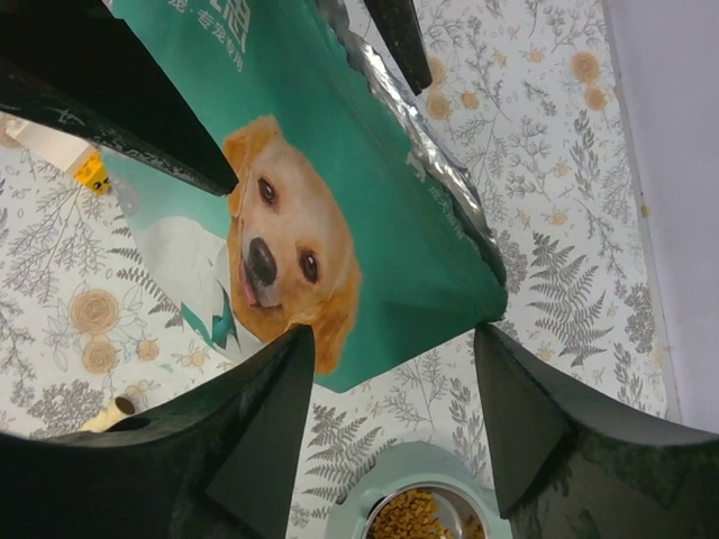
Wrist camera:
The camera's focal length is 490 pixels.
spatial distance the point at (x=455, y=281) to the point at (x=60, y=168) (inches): 17.6
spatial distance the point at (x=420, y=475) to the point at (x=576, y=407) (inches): 15.3
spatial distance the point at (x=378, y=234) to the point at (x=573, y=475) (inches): 4.2
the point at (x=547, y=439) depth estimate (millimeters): 77
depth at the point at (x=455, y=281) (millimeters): 141
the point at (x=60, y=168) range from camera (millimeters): 459
